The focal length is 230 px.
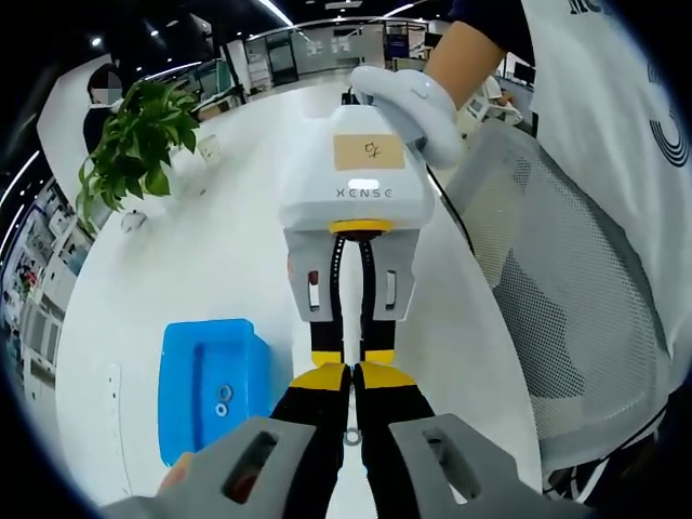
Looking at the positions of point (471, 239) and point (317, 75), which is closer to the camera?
point (471, 239)

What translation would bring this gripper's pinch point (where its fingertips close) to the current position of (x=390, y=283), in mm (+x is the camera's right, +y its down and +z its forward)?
(23, -43, 27)

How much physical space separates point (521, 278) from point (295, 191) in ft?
0.96

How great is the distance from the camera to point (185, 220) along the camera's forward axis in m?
0.39

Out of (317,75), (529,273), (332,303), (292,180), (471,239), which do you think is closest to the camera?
(292,180)

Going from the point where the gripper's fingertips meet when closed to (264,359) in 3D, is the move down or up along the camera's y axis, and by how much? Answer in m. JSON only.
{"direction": "down", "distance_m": 0.044}

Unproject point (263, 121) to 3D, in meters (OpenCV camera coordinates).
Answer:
(-0.343, -0.545, 0.736)

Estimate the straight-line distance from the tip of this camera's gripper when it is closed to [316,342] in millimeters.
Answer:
39

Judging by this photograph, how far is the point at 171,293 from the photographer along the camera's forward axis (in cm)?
27.8

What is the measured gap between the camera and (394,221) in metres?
0.08

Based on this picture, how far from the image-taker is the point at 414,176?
0.247ft

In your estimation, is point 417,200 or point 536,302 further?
point 536,302

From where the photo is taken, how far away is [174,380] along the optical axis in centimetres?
16.7

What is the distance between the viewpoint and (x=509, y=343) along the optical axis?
0.631ft

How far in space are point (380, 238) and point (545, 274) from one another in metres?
0.23

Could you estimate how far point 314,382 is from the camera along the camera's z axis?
8.6cm

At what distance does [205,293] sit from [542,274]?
17.60 inches

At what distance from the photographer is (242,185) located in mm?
431

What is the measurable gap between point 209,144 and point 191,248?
0.36 m

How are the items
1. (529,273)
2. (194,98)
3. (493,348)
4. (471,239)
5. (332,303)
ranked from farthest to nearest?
(194,98) → (471,239) → (529,273) → (493,348) → (332,303)

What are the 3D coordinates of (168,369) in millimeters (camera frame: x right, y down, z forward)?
(-195, 118, 164)

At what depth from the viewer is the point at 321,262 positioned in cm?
14.0

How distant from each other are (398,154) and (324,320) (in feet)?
0.36

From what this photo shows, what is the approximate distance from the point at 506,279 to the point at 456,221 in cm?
11.3

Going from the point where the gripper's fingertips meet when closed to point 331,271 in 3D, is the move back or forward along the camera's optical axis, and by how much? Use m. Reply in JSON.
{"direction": "forward", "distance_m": 0.026}

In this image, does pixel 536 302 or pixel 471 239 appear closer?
pixel 536 302

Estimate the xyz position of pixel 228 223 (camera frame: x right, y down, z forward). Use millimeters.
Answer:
(-213, -64, 358)
